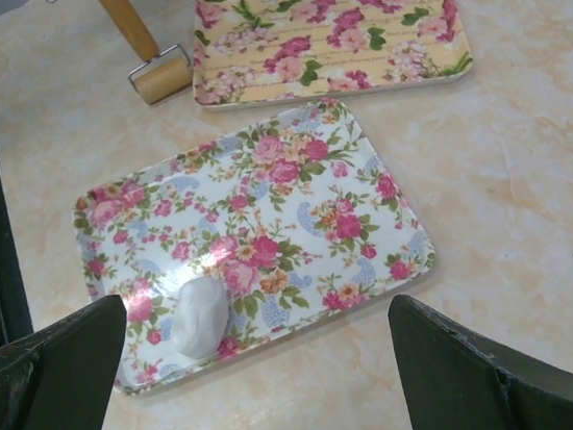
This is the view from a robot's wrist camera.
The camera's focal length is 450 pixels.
[request] Tell me the distance from the camera to the floral tray at 270,210. Round it.
[reply] Around 43 cm
[request] The roller at 166,79 is to the right of the end effector, true? Return a boolean.
[reply] False
[request] Say the depth of the roller at 166,79. Round it.
[reply] Around 50 cm
